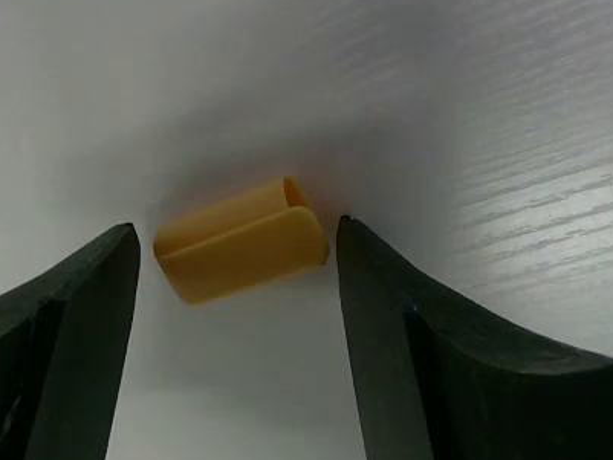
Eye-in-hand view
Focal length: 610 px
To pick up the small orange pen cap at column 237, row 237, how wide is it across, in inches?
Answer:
It's about 0.8in across.
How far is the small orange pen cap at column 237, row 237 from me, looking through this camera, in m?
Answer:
It's roughly 0.141m from the lens.
